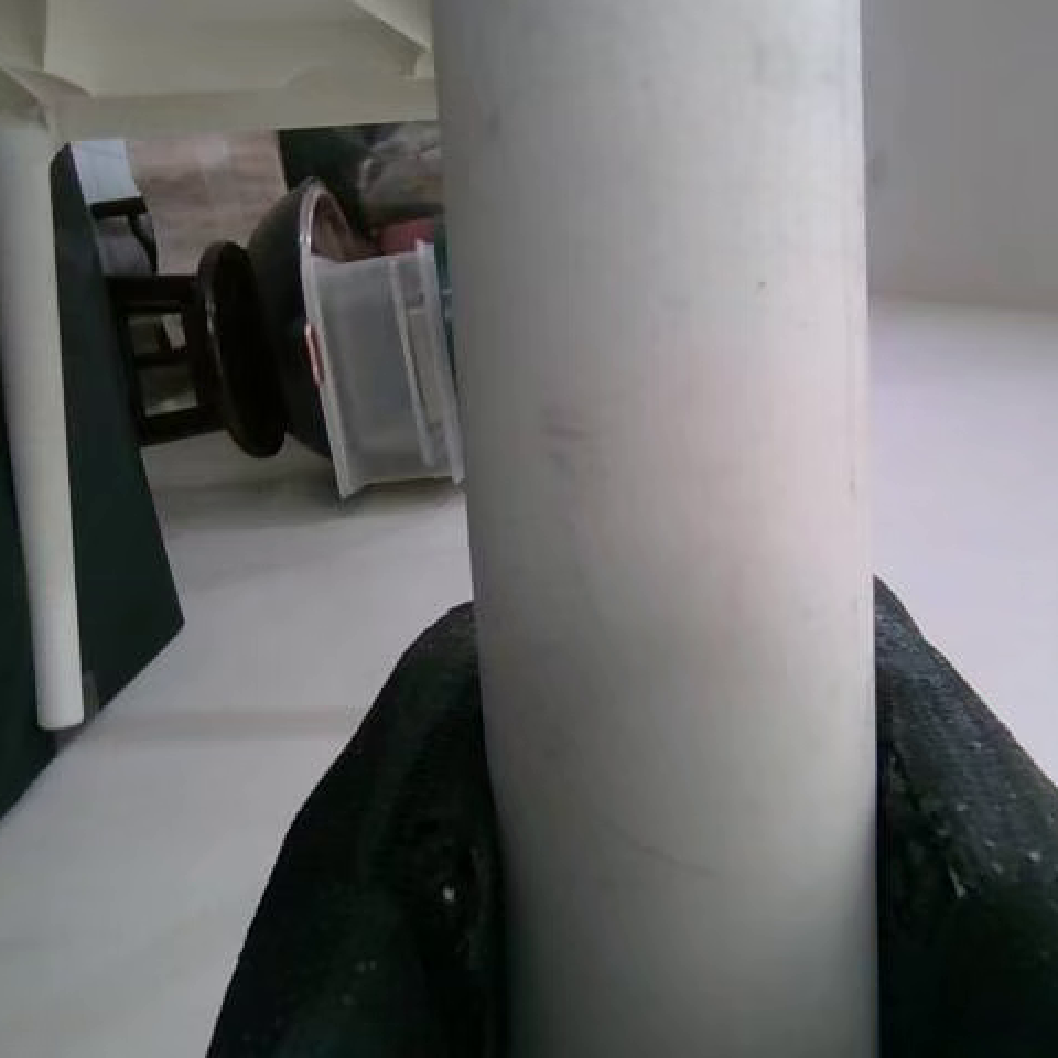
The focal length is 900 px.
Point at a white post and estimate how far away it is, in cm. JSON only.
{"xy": [655, 166], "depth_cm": 5.5}
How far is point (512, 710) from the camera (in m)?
0.063
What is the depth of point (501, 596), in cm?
6.2
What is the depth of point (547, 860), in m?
0.063
